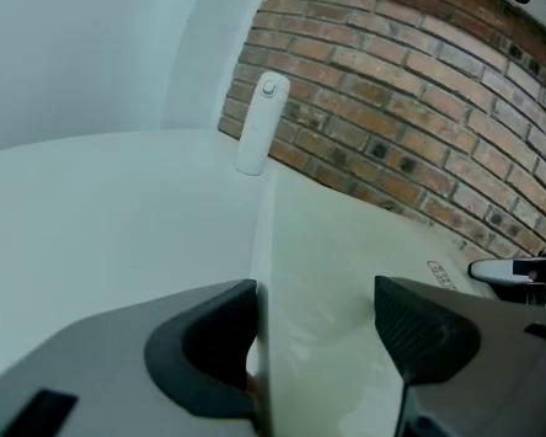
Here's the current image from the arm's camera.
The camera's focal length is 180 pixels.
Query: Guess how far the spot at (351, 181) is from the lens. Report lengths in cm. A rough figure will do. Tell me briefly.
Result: Approximately 46cm.
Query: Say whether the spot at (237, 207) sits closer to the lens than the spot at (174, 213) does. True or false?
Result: false
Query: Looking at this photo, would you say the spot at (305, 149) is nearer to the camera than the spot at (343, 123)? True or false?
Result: false
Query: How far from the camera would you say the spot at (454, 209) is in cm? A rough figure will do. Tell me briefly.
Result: Approximately 33cm.
